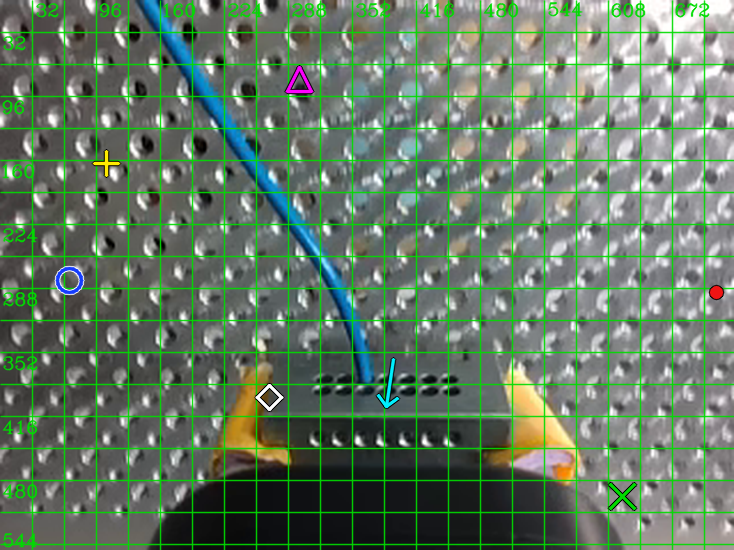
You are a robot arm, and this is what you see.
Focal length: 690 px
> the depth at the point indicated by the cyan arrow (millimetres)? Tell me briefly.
Around 112 mm.
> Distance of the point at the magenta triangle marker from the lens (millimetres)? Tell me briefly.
252 mm.
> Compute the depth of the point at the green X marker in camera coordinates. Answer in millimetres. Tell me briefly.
Looks like 309 mm.
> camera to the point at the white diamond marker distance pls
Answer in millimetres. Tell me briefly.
It's 115 mm away.
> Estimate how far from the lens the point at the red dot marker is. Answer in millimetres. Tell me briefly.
It's roughly 273 mm from the lens.
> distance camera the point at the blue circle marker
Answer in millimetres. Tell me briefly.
Close to 283 mm.
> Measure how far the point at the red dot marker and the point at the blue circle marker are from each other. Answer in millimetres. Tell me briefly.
That's roughly 259 mm.
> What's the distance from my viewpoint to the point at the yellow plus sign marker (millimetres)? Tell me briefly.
Around 265 mm.
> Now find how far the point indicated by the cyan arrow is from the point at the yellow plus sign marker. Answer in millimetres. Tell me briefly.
Roughly 195 mm.
